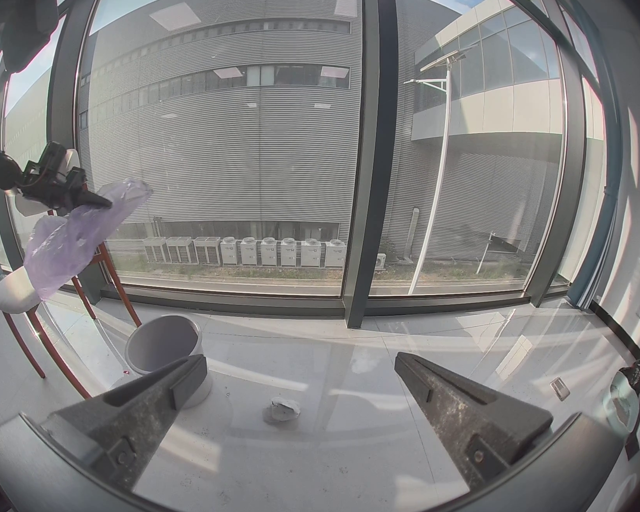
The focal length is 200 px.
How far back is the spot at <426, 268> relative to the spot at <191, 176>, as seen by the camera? 10.6 inches.
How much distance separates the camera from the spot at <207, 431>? It's roughly 16.0 inches from the lens.
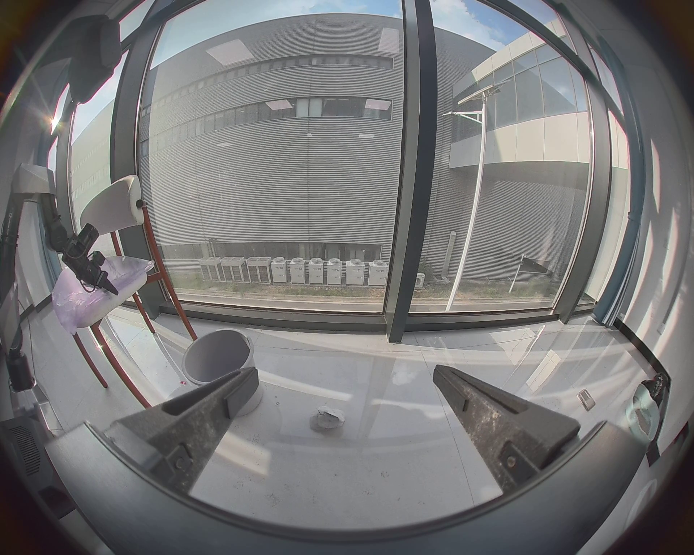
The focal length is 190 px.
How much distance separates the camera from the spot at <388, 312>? It's roughly 34.7 inches from the lens.
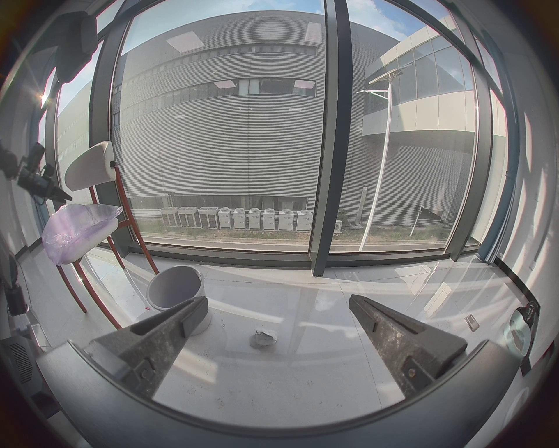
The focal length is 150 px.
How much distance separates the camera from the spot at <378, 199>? It's roughly 31.6 inches from the lens.
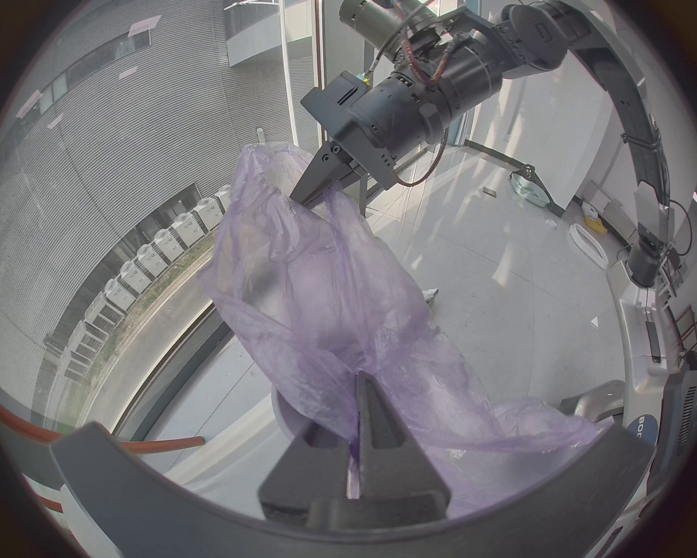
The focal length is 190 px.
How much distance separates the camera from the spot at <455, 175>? It's roughly 49.0 inches from the lens.
